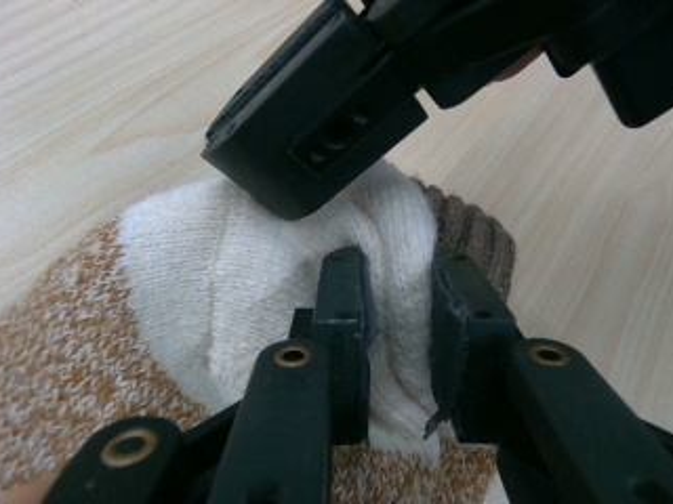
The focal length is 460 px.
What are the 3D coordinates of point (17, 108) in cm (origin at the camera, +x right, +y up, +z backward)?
(-12.3, 5.6, -18.2)

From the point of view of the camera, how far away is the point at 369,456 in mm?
114

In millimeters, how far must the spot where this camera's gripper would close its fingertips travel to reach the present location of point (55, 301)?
85

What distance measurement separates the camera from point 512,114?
0.24 m

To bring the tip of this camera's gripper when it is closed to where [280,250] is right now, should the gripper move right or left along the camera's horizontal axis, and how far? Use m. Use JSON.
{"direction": "left", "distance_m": 0.028}

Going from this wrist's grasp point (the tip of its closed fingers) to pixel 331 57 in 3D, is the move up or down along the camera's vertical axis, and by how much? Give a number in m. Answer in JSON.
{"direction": "up", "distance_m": 0.041}

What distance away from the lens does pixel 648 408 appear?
17.4 centimetres

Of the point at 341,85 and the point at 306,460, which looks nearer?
the point at 306,460

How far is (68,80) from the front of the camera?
19.2 centimetres

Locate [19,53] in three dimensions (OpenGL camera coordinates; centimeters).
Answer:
(-13.0, 8.2, -19.4)

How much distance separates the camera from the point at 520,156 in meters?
0.23

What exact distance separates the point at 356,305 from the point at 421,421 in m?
0.05

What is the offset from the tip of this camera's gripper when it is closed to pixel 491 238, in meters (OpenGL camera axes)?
(0.040, 0.012, -0.047)

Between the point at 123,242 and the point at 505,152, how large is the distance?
0.591 ft

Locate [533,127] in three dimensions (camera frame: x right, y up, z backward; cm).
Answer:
(10.5, 6.6, -23.7)

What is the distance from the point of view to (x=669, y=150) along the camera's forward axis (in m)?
0.25

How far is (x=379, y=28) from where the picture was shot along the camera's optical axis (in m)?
0.08

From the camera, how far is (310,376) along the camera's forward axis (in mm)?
67

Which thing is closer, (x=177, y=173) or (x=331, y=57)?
(x=331, y=57)

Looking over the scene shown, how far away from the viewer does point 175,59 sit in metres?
0.21

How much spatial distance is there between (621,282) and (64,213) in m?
0.23

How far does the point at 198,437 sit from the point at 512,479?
0.162 ft

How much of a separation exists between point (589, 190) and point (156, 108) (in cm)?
20.8

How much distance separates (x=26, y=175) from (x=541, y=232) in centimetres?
21.0

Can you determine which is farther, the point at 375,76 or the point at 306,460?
the point at 375,76

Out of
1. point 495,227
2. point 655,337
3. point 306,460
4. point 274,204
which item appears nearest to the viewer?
point 306,460

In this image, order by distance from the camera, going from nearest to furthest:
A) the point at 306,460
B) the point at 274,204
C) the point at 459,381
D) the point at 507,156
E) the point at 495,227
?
1. the point at 306,460
2. the point at 459,381
3. the point at 274,204
4. the point at 495,227
5. the point at 507,156
